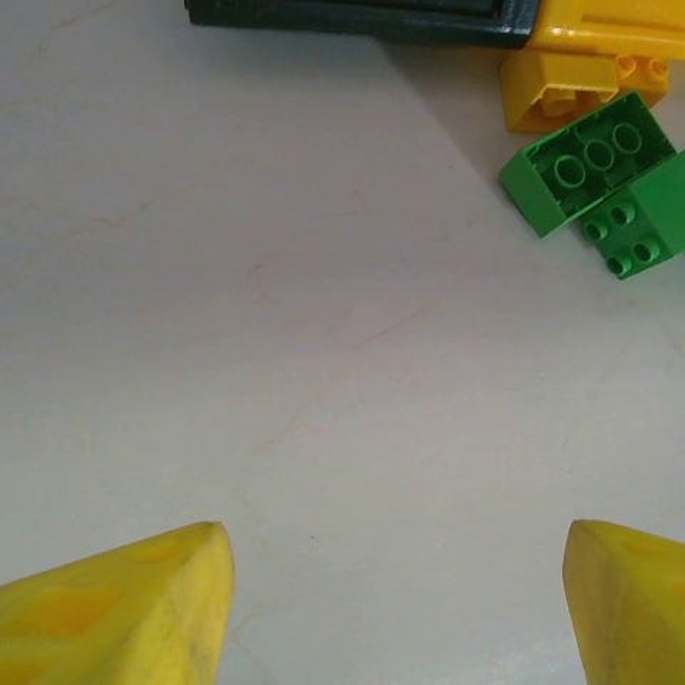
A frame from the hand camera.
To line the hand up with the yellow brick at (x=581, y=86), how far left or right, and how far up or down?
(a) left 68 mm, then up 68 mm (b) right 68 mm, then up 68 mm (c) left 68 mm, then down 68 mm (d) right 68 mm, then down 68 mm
(b) right 68 mm, then up 68 mm

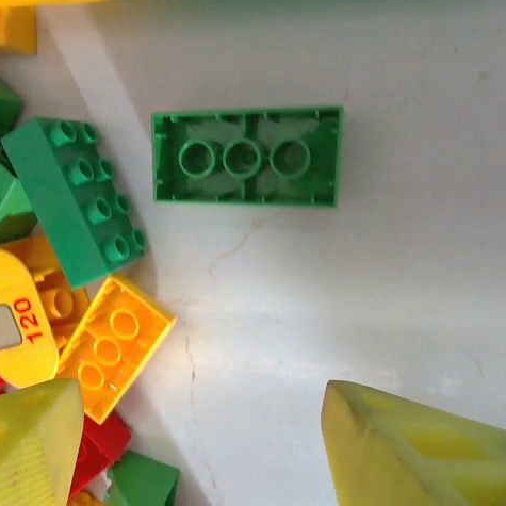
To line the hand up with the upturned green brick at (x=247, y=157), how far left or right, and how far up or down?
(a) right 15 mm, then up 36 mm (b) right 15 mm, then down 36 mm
(a) right 15 mm, then up 36 mm

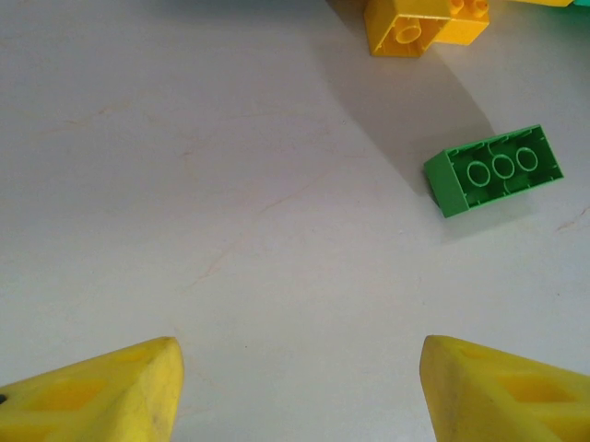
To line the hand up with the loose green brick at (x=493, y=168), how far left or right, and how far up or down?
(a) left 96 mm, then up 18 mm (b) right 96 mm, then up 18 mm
(b) right 96 mm, then up 18 mm

